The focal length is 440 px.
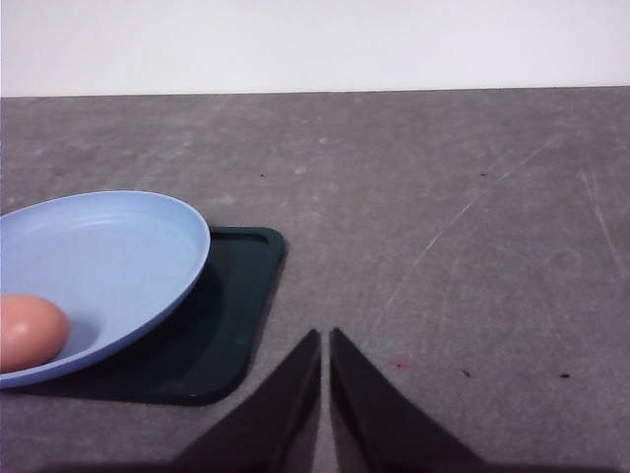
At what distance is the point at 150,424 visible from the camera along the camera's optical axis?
0.774 ft

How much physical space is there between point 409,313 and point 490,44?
1.714 ft

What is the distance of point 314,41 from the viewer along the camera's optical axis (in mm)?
672

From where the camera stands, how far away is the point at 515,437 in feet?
0.722

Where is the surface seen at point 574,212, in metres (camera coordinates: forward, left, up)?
(0.386, -0.216, 0.020)

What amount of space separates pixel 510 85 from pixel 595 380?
0.551m

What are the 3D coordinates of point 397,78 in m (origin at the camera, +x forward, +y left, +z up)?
(0.690, -0.114, 0.243)

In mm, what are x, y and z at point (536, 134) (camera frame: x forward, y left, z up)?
(533, -254, 120)

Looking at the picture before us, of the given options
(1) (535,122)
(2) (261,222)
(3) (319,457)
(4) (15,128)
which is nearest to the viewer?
(3) (319,457)

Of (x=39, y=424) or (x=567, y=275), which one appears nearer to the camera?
(x=39, y=424)

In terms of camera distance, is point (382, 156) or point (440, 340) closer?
point (440, 340)

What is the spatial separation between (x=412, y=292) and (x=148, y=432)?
0.184 m

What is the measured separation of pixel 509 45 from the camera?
25.65 inches

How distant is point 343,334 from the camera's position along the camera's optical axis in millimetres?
121

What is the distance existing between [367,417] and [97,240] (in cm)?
34.2

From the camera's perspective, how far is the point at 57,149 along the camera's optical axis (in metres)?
0.560

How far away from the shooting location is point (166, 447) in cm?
22.5

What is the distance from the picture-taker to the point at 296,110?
25.39 inches

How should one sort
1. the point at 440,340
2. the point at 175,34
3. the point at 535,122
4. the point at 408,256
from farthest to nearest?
the point at 175,34, the point at 535,122, the point at 408,256, the point at 440,340

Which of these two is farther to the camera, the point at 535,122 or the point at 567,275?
the point at 535,122

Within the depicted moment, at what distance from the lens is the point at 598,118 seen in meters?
0.564

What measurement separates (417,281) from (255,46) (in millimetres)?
514

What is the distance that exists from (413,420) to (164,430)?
0.645 ft
